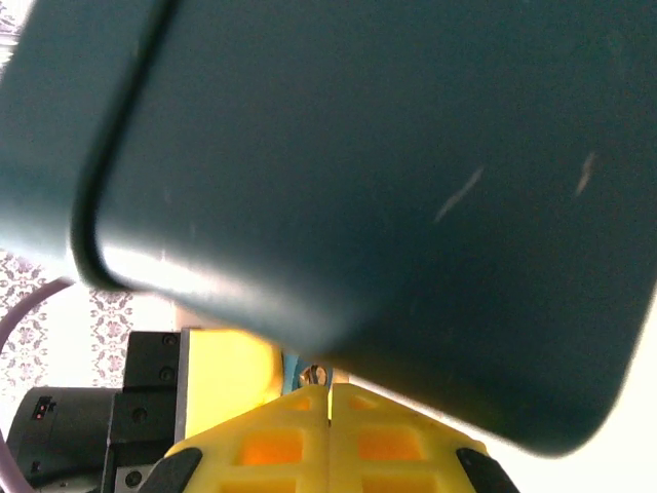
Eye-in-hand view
[request] Checking: how far is the surface at (85, 378) from my camera right now (millimeters)?
[reply] 698
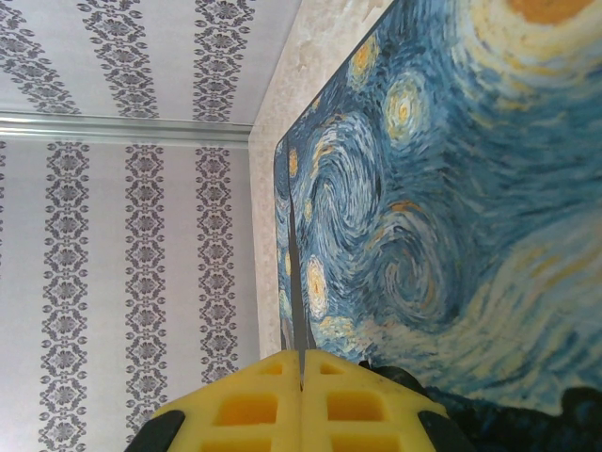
[request] Checking: how far is the surface at (49, 380) from my camera right now (millimeters)?
[reply] 633
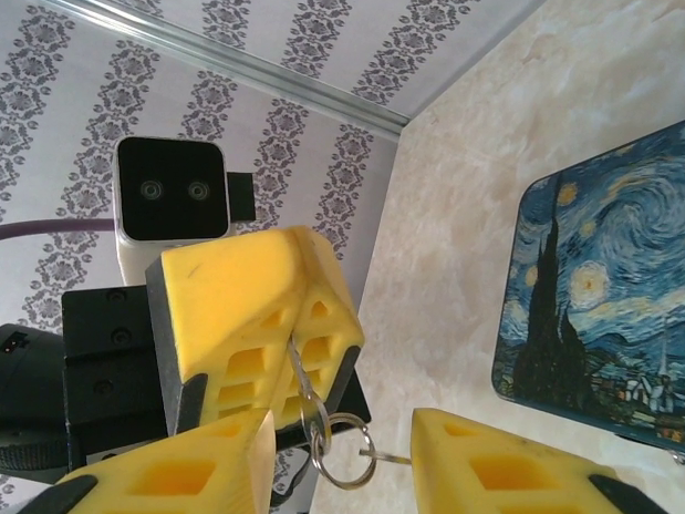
[request] Checking: how far is the surface at (543, 325) from my camera right now (millimeters)?
[reply] 221
